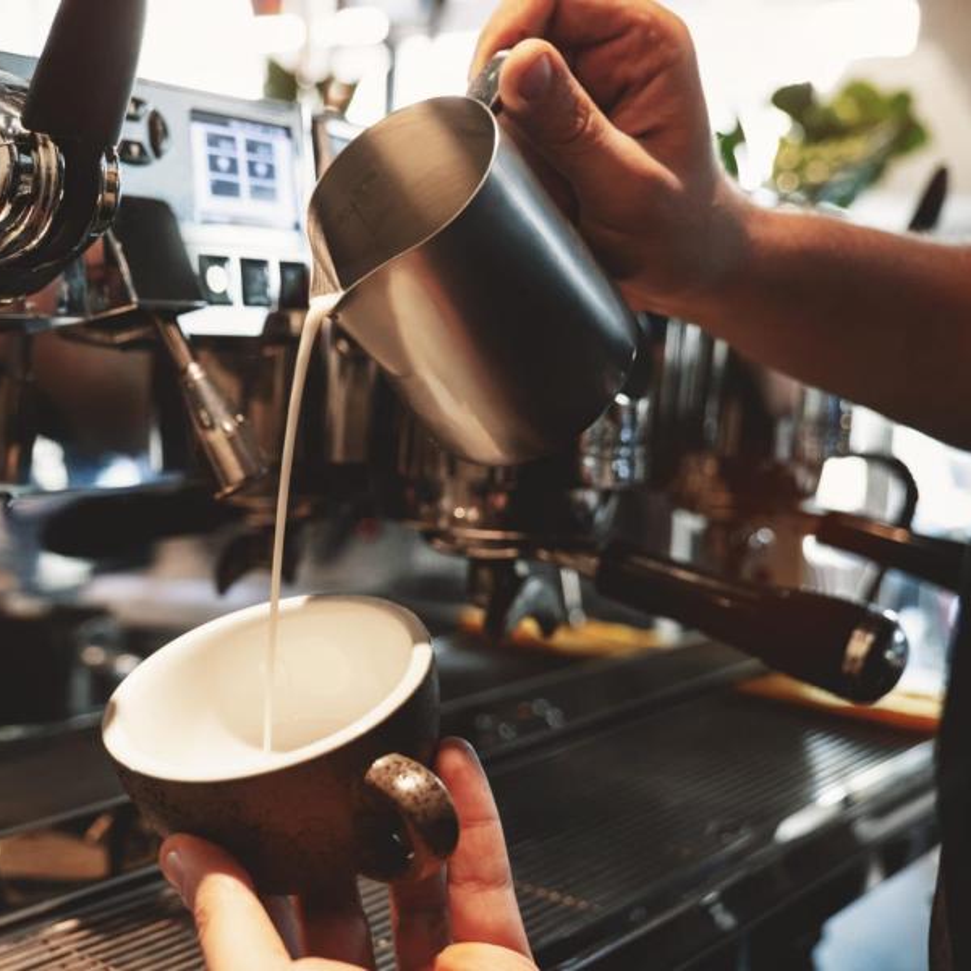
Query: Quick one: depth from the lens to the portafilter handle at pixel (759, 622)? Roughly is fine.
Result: 596 mm.
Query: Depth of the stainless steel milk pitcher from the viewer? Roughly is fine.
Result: 468 mm.
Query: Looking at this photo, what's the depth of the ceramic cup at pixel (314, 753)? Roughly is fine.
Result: 417 mm.
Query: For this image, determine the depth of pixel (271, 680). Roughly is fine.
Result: 504 mm.
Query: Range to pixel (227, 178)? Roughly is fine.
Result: 589 mm.
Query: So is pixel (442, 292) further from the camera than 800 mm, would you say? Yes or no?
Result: No.
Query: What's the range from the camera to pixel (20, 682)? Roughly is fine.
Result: 692 mm.
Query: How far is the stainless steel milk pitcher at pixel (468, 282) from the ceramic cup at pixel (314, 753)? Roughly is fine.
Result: 147 mm.
